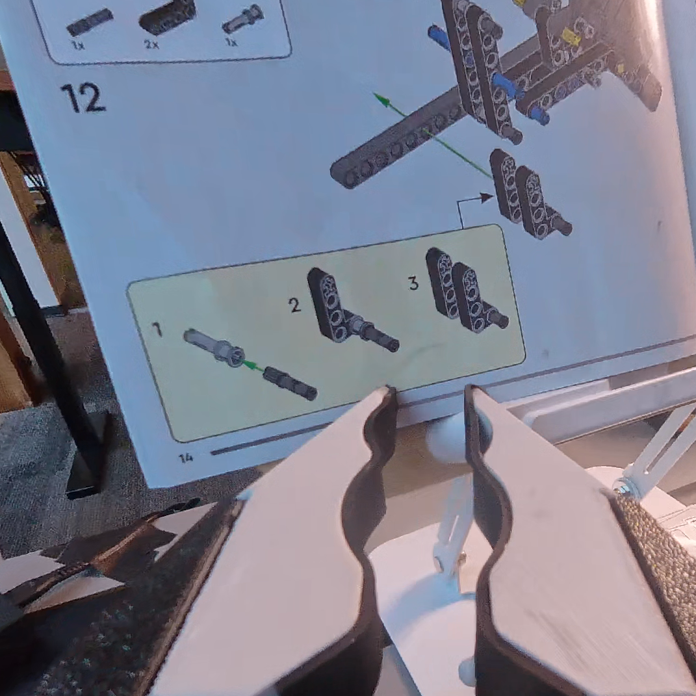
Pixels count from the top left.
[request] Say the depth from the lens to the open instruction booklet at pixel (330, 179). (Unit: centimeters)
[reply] 15.3 cm
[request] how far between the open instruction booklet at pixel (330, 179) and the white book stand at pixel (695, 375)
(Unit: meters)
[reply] 0.130 m
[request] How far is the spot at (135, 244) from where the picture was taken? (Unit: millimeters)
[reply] 145 mm
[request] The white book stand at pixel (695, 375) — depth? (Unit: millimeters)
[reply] 160 mm
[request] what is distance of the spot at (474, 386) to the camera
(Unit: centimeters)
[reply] 14.1 cm
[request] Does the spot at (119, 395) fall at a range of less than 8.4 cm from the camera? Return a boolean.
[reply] false
